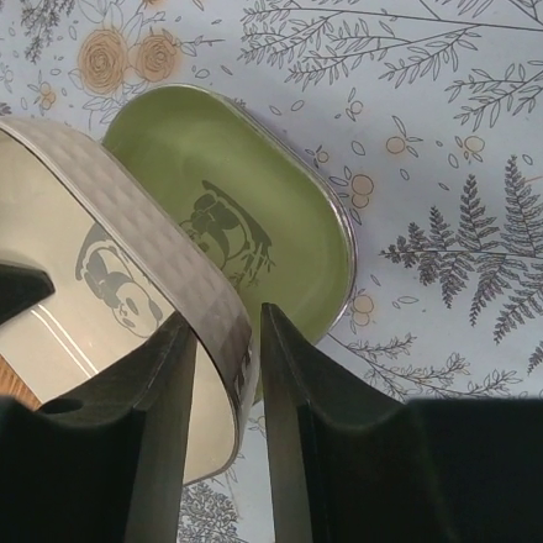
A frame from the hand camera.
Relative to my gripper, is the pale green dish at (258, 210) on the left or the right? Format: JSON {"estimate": "right"}
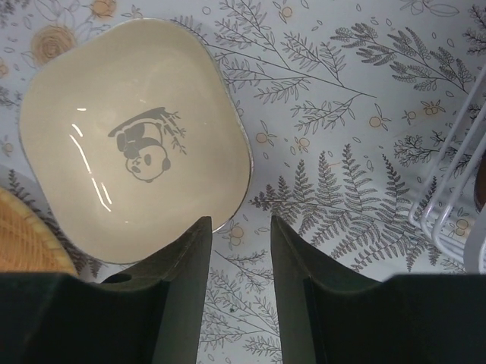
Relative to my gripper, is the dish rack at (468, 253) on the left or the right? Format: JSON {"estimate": "right"}
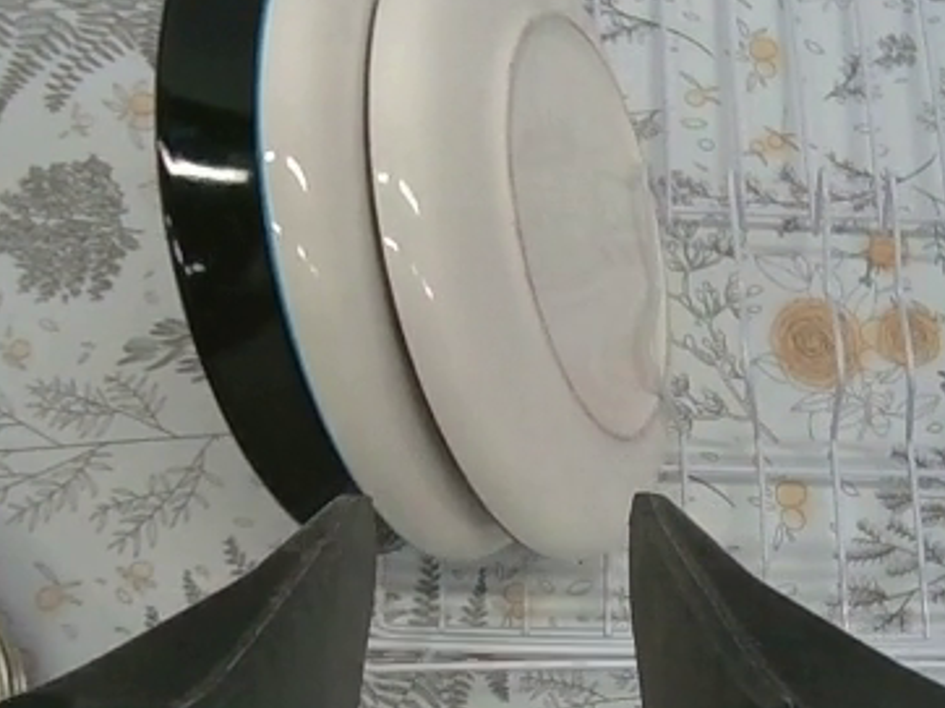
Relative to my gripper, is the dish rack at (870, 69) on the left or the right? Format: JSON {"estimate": "right"}
